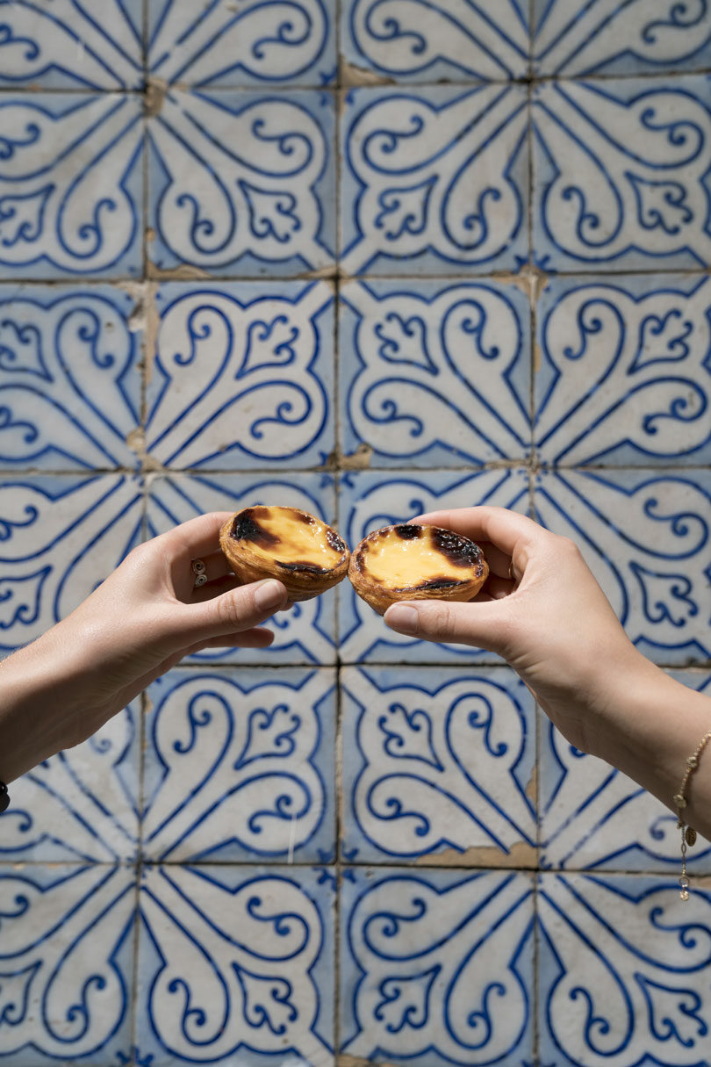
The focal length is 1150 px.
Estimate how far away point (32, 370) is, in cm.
79.9
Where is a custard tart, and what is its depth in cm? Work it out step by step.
Location: (416, 565)
Edge pixels: (348, 567), (486, 564)
Size in the image = sqrt((486 - 348)^2 + (567 - 564)^2) = 138 px
Physical size ≈ 7.3 cm
Depth = focal length * physical size / size in the image = 1150 * 7.3 / 138 = 60.8 cm
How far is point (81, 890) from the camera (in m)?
0.77
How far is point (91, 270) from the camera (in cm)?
79.6
